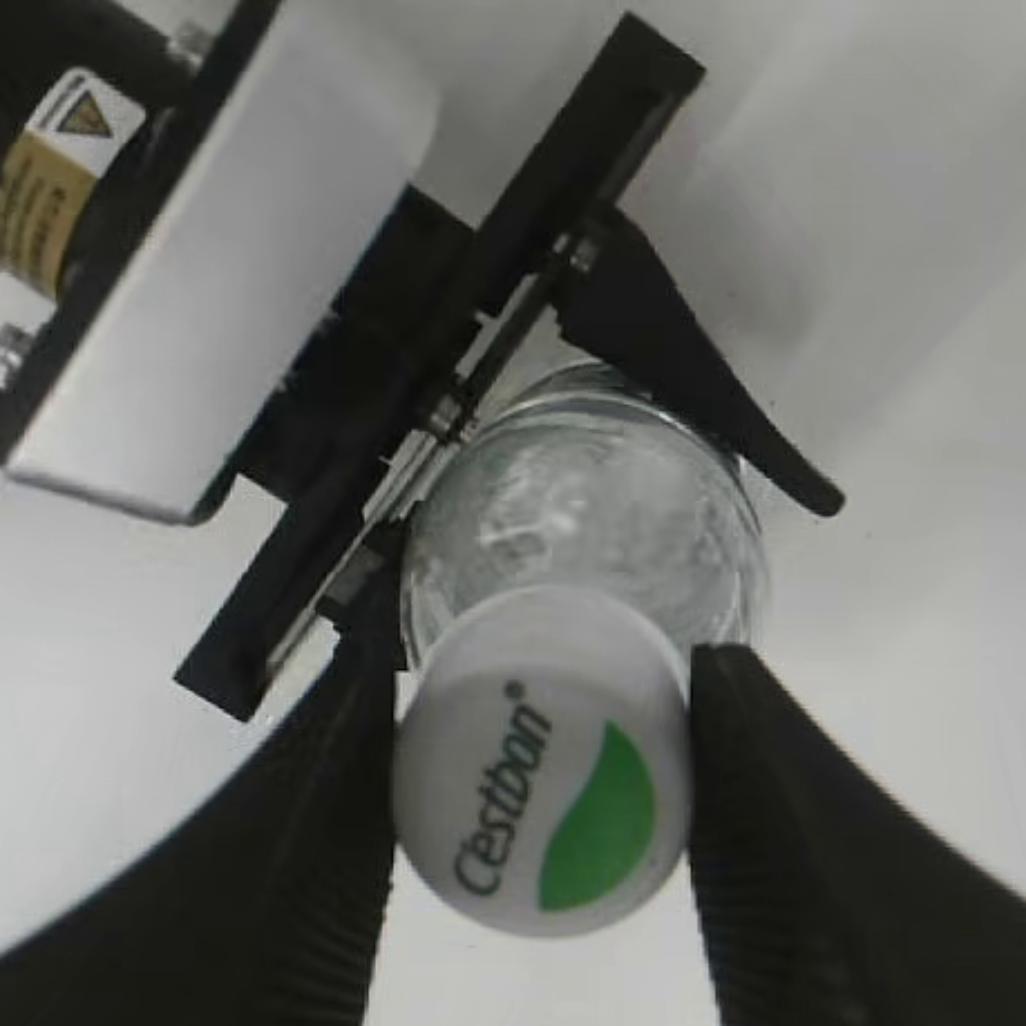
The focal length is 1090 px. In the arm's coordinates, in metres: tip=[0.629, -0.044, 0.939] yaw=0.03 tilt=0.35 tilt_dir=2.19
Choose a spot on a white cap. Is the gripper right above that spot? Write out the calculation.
White cap: pixel (544, 738)
Spot straight below the gripper: (546, 725)
Error right in the image ≈ 0.003 m
Error up in the image ≈ 0.008 m
Image right, in the arm's axes = (cos(yaw), sin(yaw)) = (cos(0.03), sin(0.03)) = (1.000, 0.030)
Image up, in the arm's axes = (-sin(yaw), cos(yaw)) = (-0.030, 1.000)
Move = error right * image right + error up * image up = 0.003 * (1.000, 0.030) + 0.008 * (-0.030, 1.000) = (0.003, 0.008) m
Goal = tip + move = (0.629, -0.044) + (0.003, 0.008) = (0.632, -0.036) m
Distance to move = sqrt(0.003^2 + 0.008^2) = 0.009 m
Lined up (within 0.02 m)? 0.009 < 0.02, so yes
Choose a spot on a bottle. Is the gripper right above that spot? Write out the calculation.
Bottle: pixel (584, 548)
Spot straight below the gripper: (546, 725)
Error right in the image ≈ -0.001 m
Error up in the image ≈ 0.014 m
Image right, in the arm's axes = (cos(yaw), sin(yaw)) = (cos(0.03), sin(0.03)) = (1.000, 0.030)
Image up, in the arm's axes = (-sin(yaw), cos(yaw)) = (-0.030, 1.000)
Move = error right * image right + error up * image up = -0.001 * (1.000, 0.030) + 0.014 * (-0.030, 1.000) = (-0.001, 0.014) m
Goal = tip + move = (0.629, -0.044) + (-0.001, 0.014) = (0.628, -0.030) m
Distance to move = sqrt((-0.001)^2 + 0.014^2) = 0.014 m
Lined up (within 0.02 m)? 0.014 < 0.02, so yes
